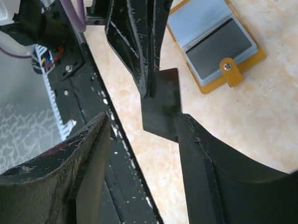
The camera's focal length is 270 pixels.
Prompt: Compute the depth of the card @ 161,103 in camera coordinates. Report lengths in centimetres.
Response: 22 centimetres

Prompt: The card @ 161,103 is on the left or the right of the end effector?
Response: right

